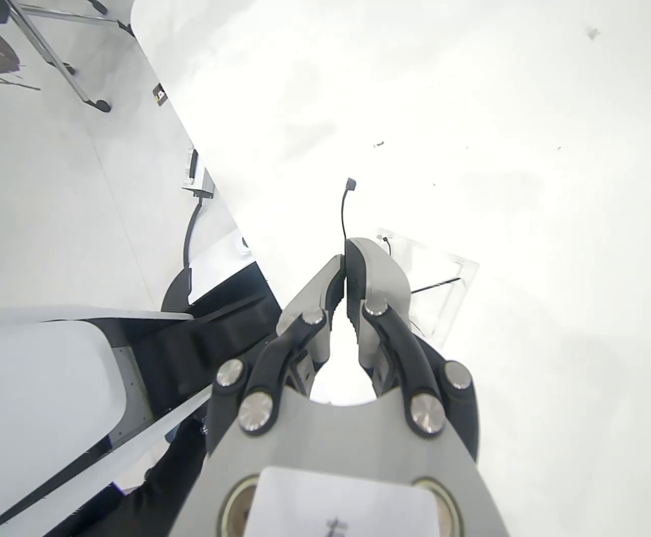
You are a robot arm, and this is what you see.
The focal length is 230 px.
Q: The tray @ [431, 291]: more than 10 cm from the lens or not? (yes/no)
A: Yes.
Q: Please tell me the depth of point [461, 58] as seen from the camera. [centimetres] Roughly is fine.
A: It's 23 cm away.
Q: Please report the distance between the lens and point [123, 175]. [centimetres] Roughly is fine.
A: About 135 cm from the camera.
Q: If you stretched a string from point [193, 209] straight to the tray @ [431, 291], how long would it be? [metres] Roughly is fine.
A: About 1.33 m, straight-line.
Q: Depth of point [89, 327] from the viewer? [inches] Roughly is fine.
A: I'd estimate 11 in.
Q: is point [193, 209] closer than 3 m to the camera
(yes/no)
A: Yes.
